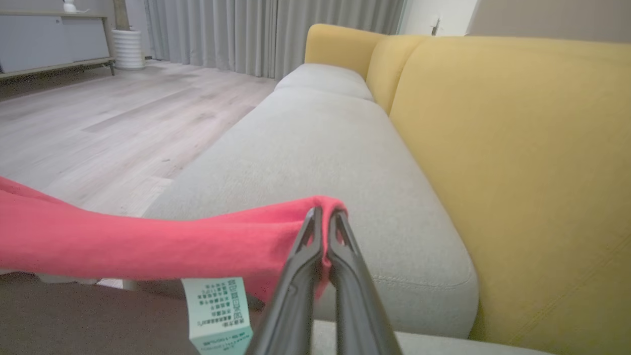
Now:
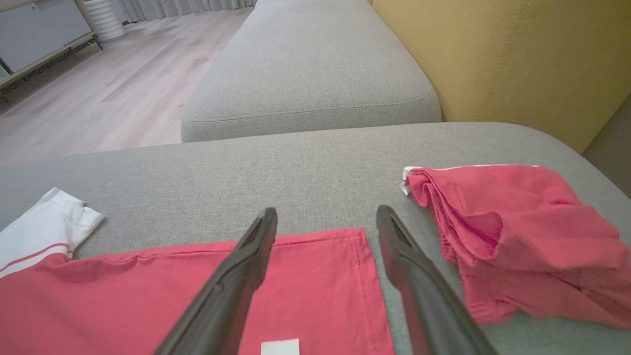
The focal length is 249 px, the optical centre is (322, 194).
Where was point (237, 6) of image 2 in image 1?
[260, 75]
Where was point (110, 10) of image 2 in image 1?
[137, 43]
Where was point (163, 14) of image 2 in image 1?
[187, 61]
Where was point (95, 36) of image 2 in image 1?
[112, 61]
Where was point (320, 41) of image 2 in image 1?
[341, 159]
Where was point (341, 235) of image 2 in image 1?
out of view
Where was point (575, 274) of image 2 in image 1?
out of view
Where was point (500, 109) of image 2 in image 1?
[563, 328]
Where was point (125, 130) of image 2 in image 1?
[91, 172]
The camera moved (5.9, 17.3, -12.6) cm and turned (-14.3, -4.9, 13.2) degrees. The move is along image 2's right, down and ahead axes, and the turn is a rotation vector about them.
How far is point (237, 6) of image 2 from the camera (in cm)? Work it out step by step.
Match in image 1: (260, 75)
Lens distortion: small
Corrected for the turn = (260, 75) rotated by (14.3, 4.9, -13.2) degrees = (237, 10)
Disparity in y = 10 - 6 = 4 px, too small to triangulate
Depth ≈ 293.7 cm
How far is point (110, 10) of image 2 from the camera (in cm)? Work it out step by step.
Match in image 1: (137, 43)
Lens distortion: too large to triangulate
Depth ≈ 238.5 cm
